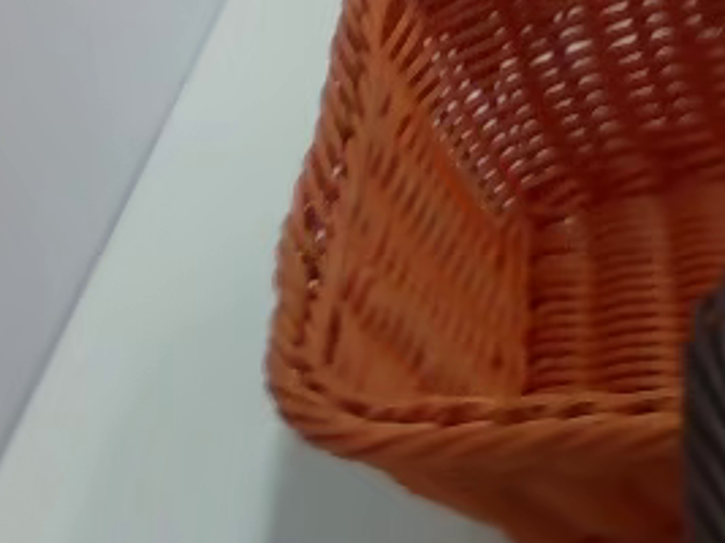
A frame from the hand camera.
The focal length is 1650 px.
Prompt: Which one is less deep in the scene, the surface at column 158, row 283 or the orange basket @ column 653, row 36? Reply in plain English.
Response: The orange basket @ column 653, row 36 is nearer.

Prompt: Distance from camera to the surface at column 20, row 90: does it exceed 40 in?
Response: no

Prompt: From the surface at column 112, row 386, how far is the orange basket @ column 653, row 36, in inches? Roughly is fine. Reply in plain English.
Response: Around 8 in, point to point.

Prompt: What depth would a depth sensor at the camera report for the surface at column 112, row 386, in inches? Roughly is fine. Reply in plain English.
Response: Roughly 22 in from the viewpoint.

Prompt: I want to know how far the surface at column 25, row 490 is from the camera. Answer in inches. Roughly is fine. Reply in plain English.
Response: 21 in or so.

